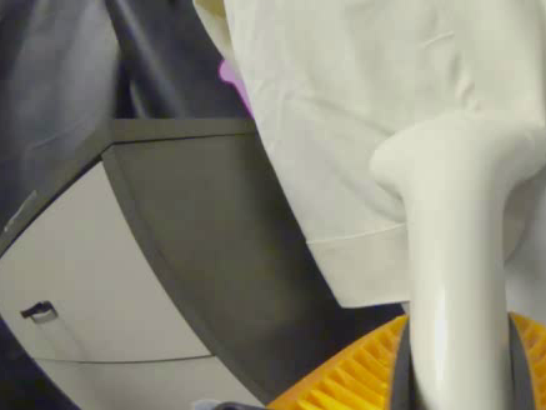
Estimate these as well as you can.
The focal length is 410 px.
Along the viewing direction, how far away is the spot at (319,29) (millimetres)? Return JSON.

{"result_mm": 292}

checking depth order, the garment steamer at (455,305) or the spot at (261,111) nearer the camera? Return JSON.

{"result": "garment steamer at (455,305)"}

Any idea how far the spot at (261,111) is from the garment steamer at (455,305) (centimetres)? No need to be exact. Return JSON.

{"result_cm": 25}

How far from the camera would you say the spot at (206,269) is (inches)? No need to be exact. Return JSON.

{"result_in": 10}

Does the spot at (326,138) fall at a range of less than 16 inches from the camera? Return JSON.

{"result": true}

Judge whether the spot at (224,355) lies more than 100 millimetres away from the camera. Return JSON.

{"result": true}

